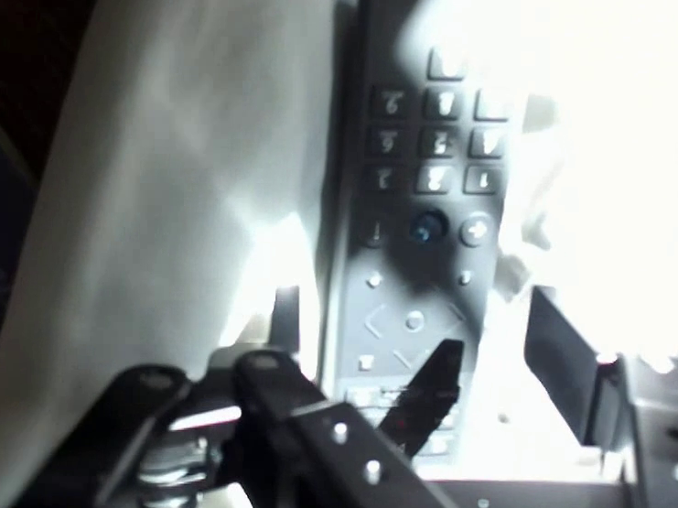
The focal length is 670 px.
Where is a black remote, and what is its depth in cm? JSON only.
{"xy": [430, 124], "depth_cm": 16.6}
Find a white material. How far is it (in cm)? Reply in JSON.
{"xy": [174, 224], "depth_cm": 15.4}
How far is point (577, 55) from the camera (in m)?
0.172
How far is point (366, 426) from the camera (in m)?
0.097
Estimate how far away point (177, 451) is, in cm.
11.3
